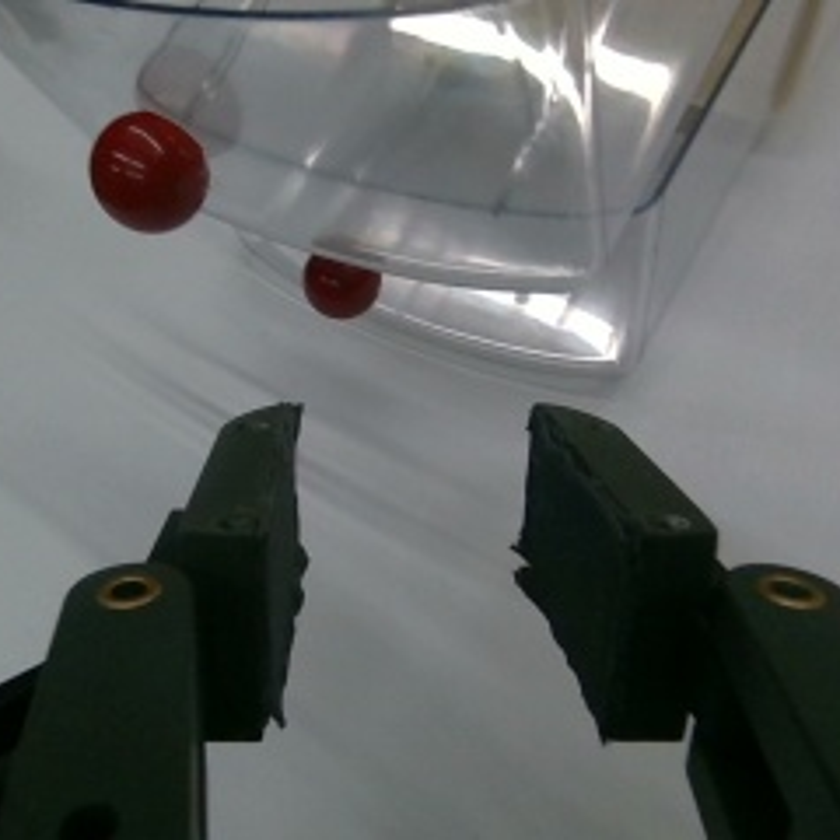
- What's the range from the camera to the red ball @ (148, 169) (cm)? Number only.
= 11
